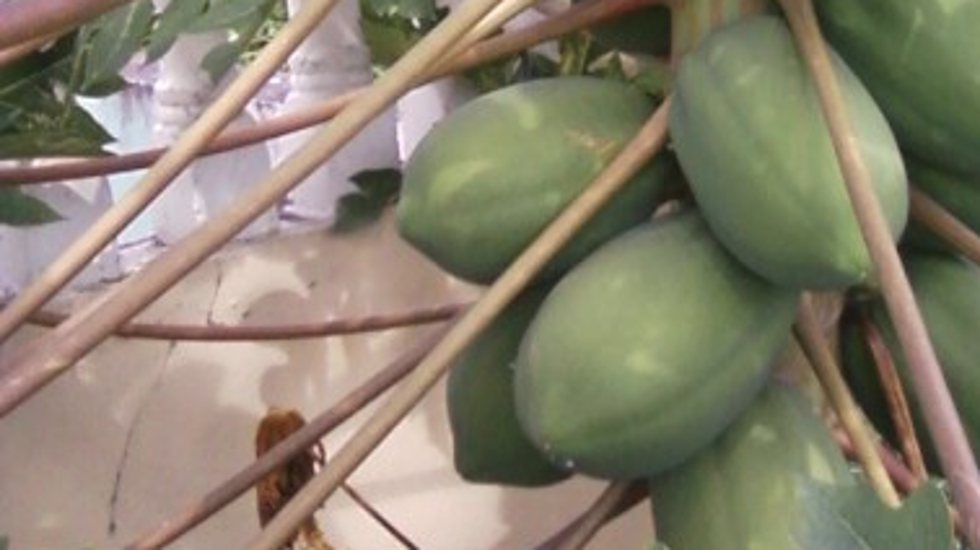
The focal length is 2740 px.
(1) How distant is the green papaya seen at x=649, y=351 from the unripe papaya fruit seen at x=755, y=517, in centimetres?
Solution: about 13.2 centimetres
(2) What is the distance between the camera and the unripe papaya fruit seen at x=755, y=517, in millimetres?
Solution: about 1667 millimetres
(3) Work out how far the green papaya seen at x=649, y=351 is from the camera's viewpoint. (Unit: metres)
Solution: about 1.625 metres
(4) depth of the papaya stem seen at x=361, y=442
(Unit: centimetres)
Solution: about 169.0 centimetres
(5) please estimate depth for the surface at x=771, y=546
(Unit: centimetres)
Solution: about 165.8 centimetres
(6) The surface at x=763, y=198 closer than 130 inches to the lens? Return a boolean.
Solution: true
